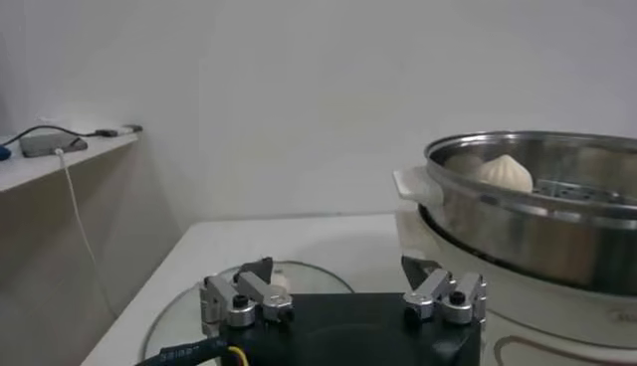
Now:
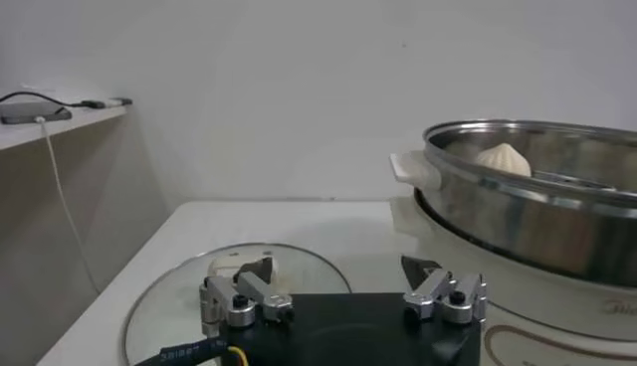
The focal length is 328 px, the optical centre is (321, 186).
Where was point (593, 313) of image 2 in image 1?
[599, 323]
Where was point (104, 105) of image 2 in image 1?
[116, 134]
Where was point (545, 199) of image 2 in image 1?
[545, 213]
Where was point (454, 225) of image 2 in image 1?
[458, 239]
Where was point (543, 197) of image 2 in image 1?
[543, 211]
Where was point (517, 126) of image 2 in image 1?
[516, 137]
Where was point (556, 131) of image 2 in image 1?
[556, 140]
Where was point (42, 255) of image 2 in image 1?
[59, 279]
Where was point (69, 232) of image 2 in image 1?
[84, 256]
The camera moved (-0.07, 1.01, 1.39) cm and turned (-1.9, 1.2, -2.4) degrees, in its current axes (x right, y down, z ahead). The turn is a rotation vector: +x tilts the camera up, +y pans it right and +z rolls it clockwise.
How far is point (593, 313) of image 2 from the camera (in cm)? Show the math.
In image 1: (599, 323)
Lens distortion: small
Without the rotation = (599, 323) rotated by (1.9, -1.2, 2.4) degrees = (578, 319)
Parallax in x = 578 - 593 = -15 px
Pixels from centre = 578 - 321 = 257 px
Depth = (focal length * move right - pixels from centre * move ahead) / parallax = (328 * (-0.07) - 257 * 1.39) / (-15) = (-22.96 - 357.23) / (-15) = -380.19 / (-15) = 25.3 cm
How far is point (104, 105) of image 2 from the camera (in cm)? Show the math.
In image 1: (116, 134)
Lens distortion: small
Without the rotation = (116, 134) rotated by (1.9, -1.2, 2.4) degrees = (108, 113)
Parallax in y = 113 - 105 = 8 px, too small to triangulate
Depth ≈ 60.6 cm
